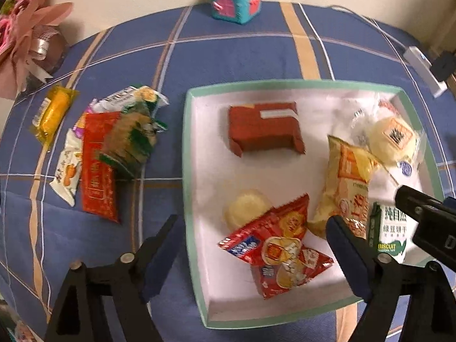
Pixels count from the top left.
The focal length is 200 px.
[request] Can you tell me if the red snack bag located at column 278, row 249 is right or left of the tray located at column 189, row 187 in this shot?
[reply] right
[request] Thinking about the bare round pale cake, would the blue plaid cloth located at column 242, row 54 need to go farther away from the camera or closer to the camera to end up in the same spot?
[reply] closer
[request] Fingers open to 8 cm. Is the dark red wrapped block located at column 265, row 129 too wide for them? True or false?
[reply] false
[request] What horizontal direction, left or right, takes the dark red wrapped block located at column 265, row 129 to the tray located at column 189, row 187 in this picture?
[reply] left
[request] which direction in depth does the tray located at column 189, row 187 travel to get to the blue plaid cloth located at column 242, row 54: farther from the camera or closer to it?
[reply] farther
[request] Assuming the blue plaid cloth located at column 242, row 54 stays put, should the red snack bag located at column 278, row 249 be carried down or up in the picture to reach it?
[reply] up
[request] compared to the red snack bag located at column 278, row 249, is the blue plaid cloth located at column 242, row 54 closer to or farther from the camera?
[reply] farther
